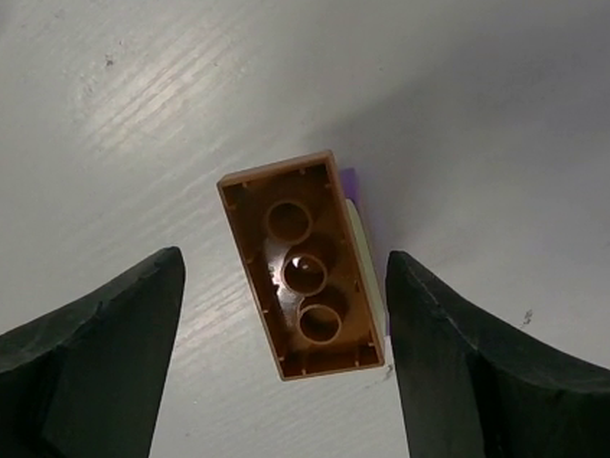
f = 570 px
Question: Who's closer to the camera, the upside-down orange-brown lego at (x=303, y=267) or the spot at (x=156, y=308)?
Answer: The spot at (x=156, y=308)

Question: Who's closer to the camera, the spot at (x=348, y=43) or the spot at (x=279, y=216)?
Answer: The spot at (x=279, y=216)

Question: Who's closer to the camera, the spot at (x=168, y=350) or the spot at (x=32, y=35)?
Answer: The spot at (x=168, y=350)

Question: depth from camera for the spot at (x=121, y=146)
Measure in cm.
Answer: 20.2 cm

